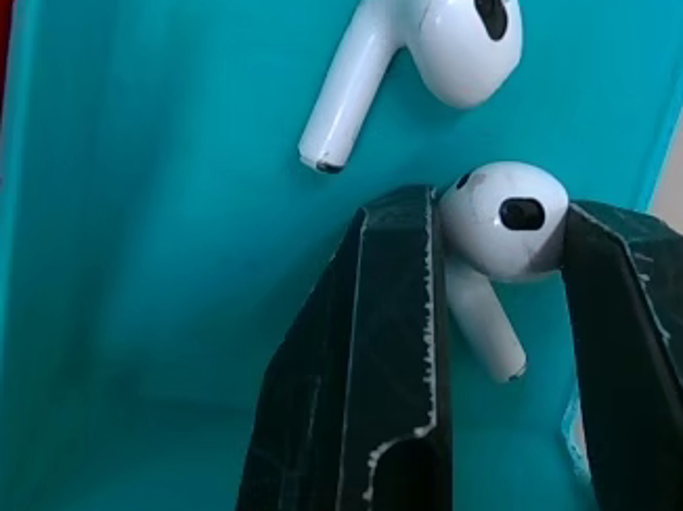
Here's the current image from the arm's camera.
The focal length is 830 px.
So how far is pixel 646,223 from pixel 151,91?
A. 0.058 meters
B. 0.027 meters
A
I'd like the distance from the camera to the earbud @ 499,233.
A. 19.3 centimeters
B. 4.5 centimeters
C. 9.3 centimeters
C
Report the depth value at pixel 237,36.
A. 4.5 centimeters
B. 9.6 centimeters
B
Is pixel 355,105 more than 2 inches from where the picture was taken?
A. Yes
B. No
A
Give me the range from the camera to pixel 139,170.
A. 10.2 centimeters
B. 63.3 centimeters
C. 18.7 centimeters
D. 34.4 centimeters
A
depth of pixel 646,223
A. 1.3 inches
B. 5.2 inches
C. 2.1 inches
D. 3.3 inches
D
